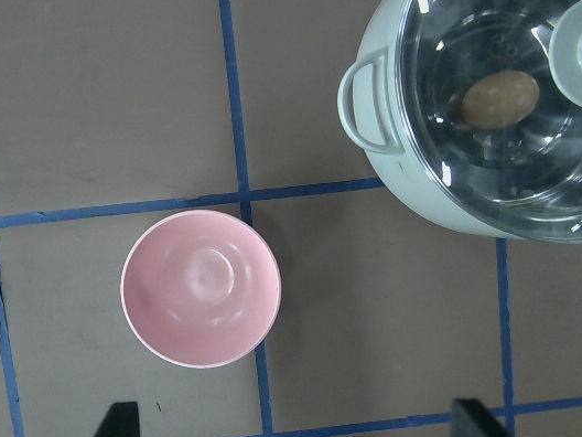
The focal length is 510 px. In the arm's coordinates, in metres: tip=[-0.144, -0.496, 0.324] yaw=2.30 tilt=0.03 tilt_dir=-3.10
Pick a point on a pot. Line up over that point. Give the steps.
Pot: pixel (473, 78)
Going straight down, the gripper lands at: (260, 268)
Error right in the image ~ 0.179 m
Error up in the image ~ 0.159 m
Image right, in the arm's axes = (cos(yaw), sin(yaw)) = (cos(2.30), sin(2.30)) = (-0.666, 0.746)
Image up, in the arm's axes = (-sin(yaw), cos(yaw)) = (-0.746, -0.666)
Move = error right * image right + error up * image up = 0.179 * (-0.666, 0.746) + 0.159 * (-0.746, -0.666) = (-0.238, 0.028) m
Goal = tip + move = (-0.144, -0.496) + (-0.238, 0.028) = (-0.382, -0.468) m
Length of the move = sqrt((-0.238)**2 + 0.028**2) = 0.240 m
Lined up before the move (within 0.02 m)? 0.240 >= 0.02, so no
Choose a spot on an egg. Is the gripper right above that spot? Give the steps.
Egg: pixel (503, 99)
Going straight down, the gripper lands at: (260, 268)
Error right in the image ~ 0.189 m
Error up in the image ~ 0.137 m
Image right, in the arm's axes = (cos(yaw), sin(yaw)) = (cos(2.30), sin(2.30)) = (-0.666, 0.746)
Image up, in the arm's axes = (-sin(yaw), cos(yaw)) = (-0.746, -0.666)
Move = error right * image right + error up * image up = 0.189 * (-0.666, 0.746) + 0.137 * (-0.746, -0.666) = (-0.228, 0.050) m
Goal = tip + move = (-0.144, -0.496) + (-0.228, 0.050) = (-0.372, -0.446) m
Length of the move = sqrt((-0.228)**2 + 0.050**2) = 0.233 m
Lined up (within 0.02 m)? 0.233 >= 0.02, so no
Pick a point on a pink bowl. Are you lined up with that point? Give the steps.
Pink bowl: pixel (201, 279)
Going straight down, the gripper lands at: (260, 268)
Error right in the image ~ -0.054 m
Error up in the image ~ -0.015 m
Image right, in the arm's axes = (cos(yaw), sin(yaw)) = (cos(2.30), sin(2.30)) = (-0.666, 0.746)
Image up, in the arm's axes = (-sin(yaw), cos(yaw)) = (-0.746, -0.666)
Move = error right * image right + error up * image up = -0.054 * (-0.666, 0.746) + (-0.015) * (-0.746, -0.666) = (0.047, -0.030) m
Goal = tip + move = (-0.144, -0.496) + (0.047, -0.030) = (-0.097, -0.526) m
Length of the move = sqrt(0.047**2 + (-0.030)**2) = 0.056 m
Lined up (within 0.02 m)? 0.056 >= 0.02, so no
